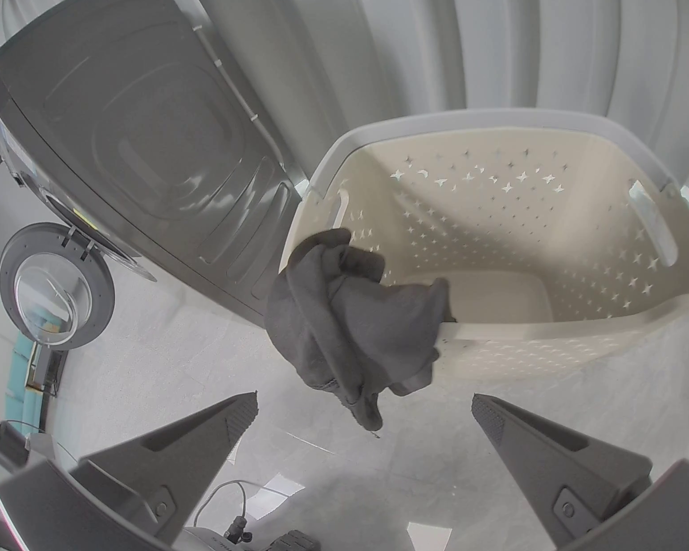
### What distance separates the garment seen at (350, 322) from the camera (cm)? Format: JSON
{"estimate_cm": 13.4}

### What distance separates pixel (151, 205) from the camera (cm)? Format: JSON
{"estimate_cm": 31.3}

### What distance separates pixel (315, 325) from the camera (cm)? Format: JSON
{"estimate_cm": 13.2}

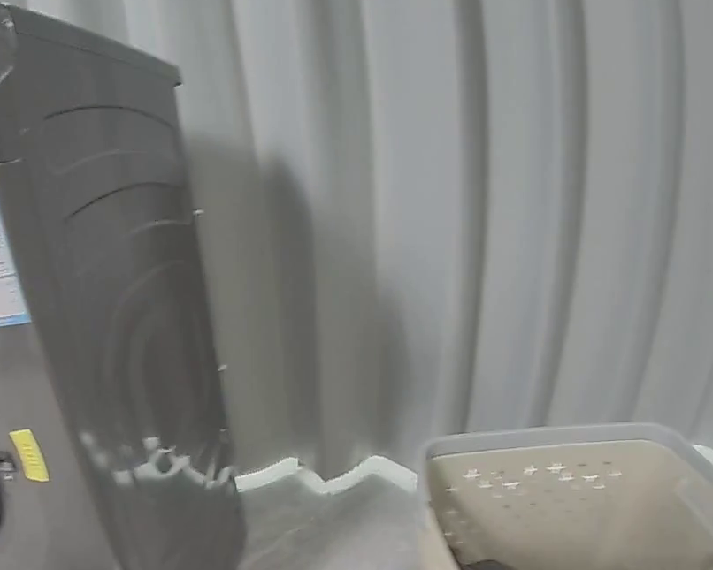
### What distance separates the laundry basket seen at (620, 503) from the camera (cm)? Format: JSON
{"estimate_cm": 60.5}

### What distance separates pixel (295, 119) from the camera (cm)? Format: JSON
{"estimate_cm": 76.9}

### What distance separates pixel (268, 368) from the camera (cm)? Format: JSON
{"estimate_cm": 93.3}

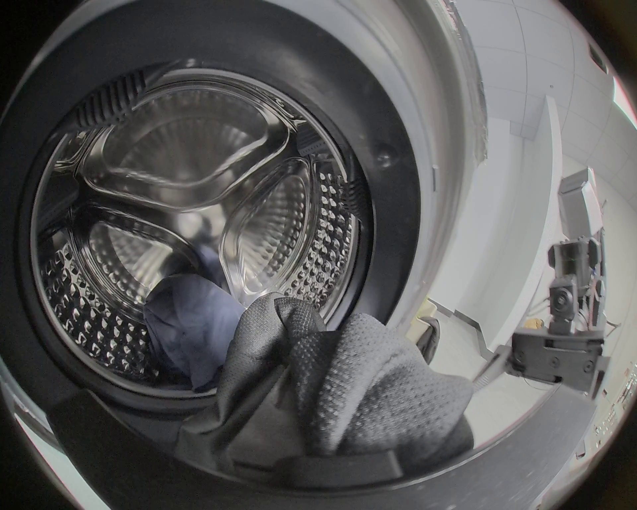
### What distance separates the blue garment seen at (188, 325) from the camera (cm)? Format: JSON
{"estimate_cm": 20.5}

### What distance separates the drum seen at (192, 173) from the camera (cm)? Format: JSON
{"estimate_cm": 22.5}

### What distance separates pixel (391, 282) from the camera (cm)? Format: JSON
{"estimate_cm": 15.9}

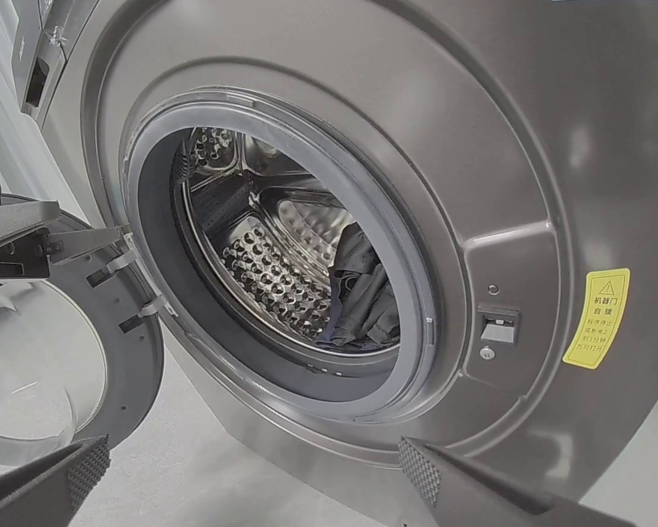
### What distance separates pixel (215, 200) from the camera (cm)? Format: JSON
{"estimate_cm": 50.6}

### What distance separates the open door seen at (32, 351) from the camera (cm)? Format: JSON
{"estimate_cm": 28.2}

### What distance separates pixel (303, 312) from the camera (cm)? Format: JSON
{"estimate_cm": 57.3}

